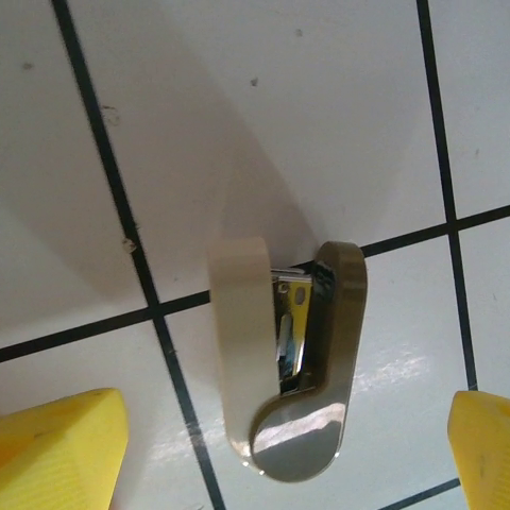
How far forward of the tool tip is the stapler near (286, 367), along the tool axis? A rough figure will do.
21 millimetres

